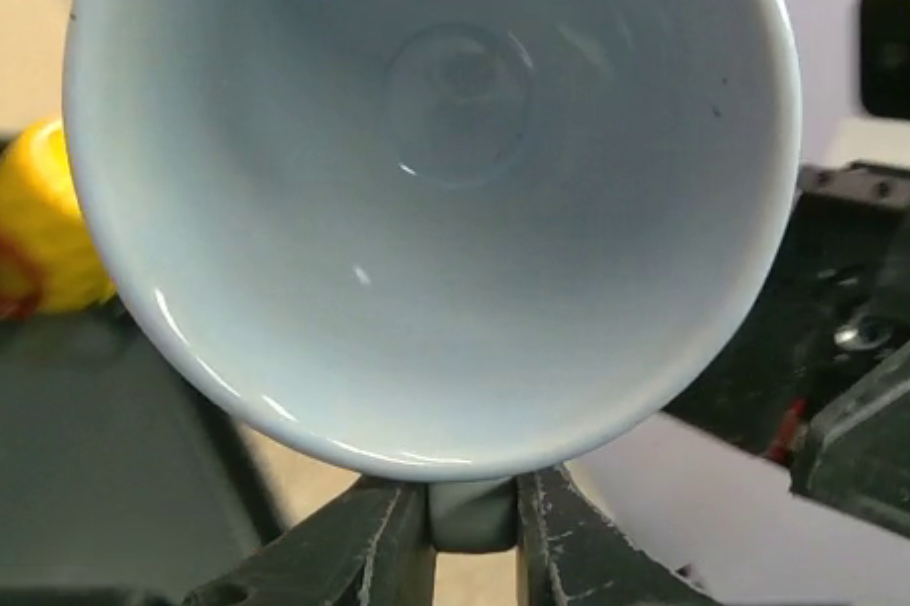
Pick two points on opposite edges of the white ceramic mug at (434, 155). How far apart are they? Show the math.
Physical size: about 9.0 cm
Endpoints: (72, 155), (797, 155)
Size in pixels = 797 - 72 = 725 px
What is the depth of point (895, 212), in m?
0.23
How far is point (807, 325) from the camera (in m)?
0.23
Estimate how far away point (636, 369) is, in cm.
10.9
